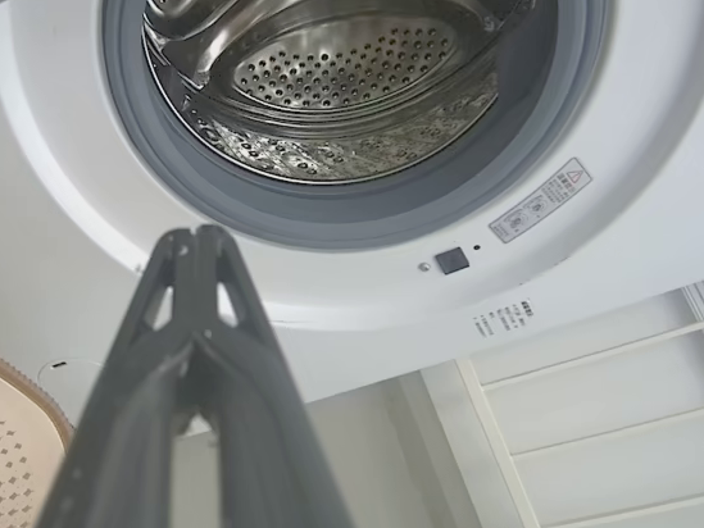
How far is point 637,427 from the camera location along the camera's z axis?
1.945m

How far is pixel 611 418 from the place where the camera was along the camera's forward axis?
2001 millimetres

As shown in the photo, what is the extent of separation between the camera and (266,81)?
2.788 feet

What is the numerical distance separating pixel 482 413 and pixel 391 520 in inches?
23.96

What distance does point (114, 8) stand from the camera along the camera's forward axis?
1.334 ft

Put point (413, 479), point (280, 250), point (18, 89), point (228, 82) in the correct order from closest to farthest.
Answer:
point (18, 89), point (280, 250), point (228, 82), point (413, 479)

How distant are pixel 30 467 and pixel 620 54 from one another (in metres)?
0.555

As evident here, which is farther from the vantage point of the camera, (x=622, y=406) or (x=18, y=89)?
(x=622, y=406)

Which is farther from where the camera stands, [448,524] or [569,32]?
[448,524]

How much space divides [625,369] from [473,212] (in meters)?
1.627

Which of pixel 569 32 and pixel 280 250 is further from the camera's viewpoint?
pixel 280 250

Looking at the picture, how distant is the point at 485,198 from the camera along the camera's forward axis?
532mm

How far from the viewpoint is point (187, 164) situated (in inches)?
19.51

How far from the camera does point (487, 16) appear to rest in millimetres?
801

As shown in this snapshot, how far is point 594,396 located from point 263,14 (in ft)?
5.291

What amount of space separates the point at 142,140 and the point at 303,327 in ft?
0.738

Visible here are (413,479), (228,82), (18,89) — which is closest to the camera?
(18,89)

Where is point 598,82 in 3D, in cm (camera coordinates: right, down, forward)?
(16.6, -12.6, 47.2)

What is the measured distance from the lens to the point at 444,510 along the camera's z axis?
196.5 centimetres

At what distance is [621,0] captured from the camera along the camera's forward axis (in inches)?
17.11

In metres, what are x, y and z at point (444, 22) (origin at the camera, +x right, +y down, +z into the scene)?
(0.114, -0.306, 0.819)

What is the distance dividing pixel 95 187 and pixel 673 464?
73.72 inches

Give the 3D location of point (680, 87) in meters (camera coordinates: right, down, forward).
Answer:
(0.219, -0.121, 0.474)
